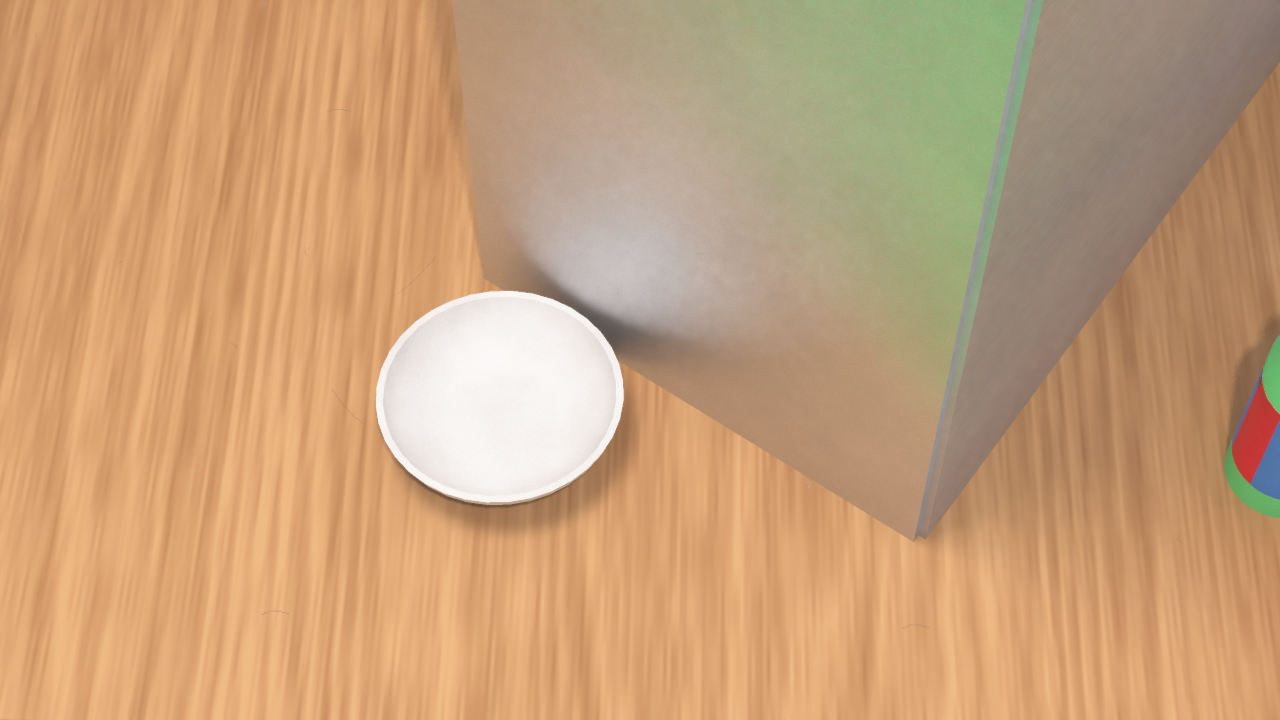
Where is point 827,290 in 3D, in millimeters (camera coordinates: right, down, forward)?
(69, -26, 831)

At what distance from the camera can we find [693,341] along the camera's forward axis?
92.5 cm

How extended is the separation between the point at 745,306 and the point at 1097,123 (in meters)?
0.158

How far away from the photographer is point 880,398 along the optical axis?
86.4 centimetres

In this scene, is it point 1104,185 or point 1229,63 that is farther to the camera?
point 1229,63

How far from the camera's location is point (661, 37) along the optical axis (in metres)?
0.778

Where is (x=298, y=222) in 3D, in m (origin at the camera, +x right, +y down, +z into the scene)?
(-0.155, -0.063, 1.022)

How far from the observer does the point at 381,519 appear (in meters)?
0.940

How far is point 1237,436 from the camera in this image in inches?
36.56

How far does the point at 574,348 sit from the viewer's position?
96.7 cm

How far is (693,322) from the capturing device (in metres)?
0.913

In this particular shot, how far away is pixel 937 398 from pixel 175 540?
32.5 cm

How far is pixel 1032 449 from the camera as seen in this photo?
956mm

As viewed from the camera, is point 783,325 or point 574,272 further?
point 574,272

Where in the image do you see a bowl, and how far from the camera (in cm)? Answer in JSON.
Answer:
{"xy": [499, 397], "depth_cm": 96.6}

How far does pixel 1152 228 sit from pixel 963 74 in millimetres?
345

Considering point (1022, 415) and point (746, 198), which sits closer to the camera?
point (746, 198)

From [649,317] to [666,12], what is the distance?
0.643 feet
